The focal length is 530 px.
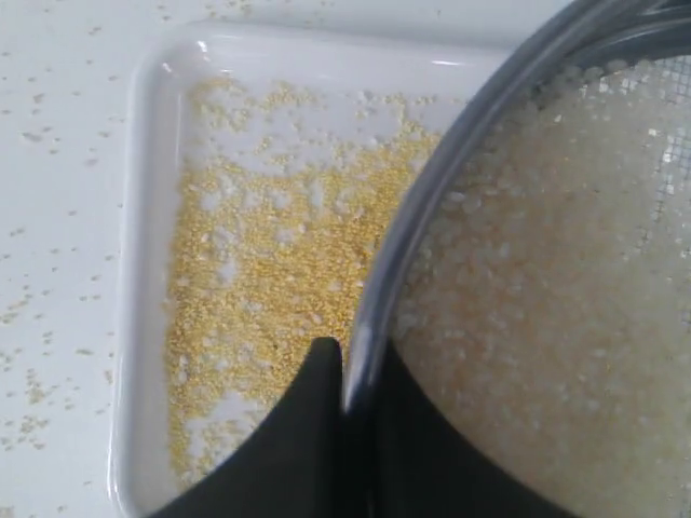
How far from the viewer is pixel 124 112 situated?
0.684 feet

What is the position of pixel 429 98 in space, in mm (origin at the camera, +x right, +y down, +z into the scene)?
(35, -55, 216)

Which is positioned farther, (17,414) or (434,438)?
(17,414)

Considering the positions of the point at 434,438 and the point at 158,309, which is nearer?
the point at 434,438

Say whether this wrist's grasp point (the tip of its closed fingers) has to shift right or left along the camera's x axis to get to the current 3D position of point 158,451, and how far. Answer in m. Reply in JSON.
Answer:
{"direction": "left", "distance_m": 0.070}

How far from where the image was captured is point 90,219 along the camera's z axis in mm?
204

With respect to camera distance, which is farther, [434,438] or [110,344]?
[110,344]

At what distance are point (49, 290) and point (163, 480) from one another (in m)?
0.08

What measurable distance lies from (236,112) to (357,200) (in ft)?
0.19

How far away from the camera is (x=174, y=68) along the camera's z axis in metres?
0.21

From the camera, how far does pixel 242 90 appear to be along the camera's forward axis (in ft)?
0.69

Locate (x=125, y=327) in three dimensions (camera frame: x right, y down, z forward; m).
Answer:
(-0.081, 0.034, 0.199)

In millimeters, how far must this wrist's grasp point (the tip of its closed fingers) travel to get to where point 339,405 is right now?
30

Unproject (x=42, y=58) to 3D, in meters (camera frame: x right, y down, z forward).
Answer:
(-0.116, -0.068, 0.207)

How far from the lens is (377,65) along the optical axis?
21.6cm

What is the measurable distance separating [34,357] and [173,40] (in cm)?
13.2

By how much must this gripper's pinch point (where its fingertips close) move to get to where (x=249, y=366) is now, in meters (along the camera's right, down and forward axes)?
(-0.037, 0.018, 0.082)

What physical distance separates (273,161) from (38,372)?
0.12 metres

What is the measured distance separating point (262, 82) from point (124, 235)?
0.08 m

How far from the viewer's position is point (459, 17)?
8.76 inches

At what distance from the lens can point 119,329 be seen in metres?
0.20

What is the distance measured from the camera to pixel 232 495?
0.06 metres

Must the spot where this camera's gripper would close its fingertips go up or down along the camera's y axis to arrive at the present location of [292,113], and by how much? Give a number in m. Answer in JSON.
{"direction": "up", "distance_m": 0.080}

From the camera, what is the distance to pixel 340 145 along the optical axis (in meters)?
0.21
